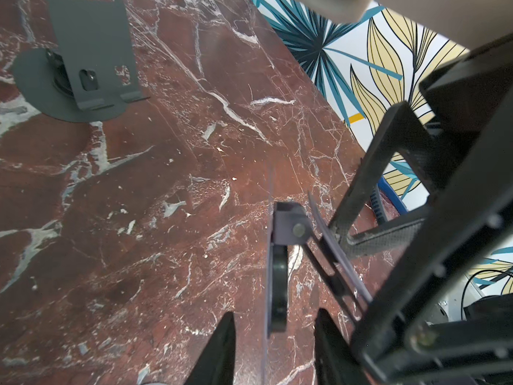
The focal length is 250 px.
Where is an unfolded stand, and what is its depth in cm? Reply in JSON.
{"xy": [83, 55], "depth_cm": 19.3}
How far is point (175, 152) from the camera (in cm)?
27.0
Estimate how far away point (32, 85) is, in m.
0.214
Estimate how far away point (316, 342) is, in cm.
9.1
